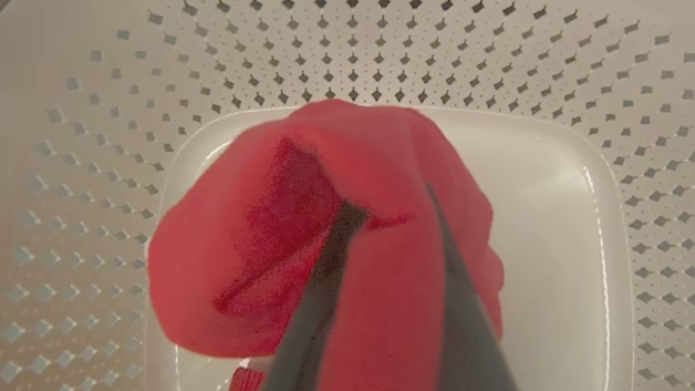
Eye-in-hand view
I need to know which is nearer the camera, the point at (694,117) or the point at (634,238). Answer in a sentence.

The nearer to the camera, of the point at (694,117) and the point at (634,238), is the point at (694,117).

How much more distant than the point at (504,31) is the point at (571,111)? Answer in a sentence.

The depth gap between the point at (504,31) and the farther point at (571,111) is 4.3 cm.

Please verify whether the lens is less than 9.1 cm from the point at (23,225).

no

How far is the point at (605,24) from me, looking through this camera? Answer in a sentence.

From where the picture was taken, the point at (605,24) is about 21.0 cm away.

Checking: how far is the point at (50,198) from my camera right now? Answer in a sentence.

Relative to the camera, the point at (50,198) sits at a depth of 22.3 cm.

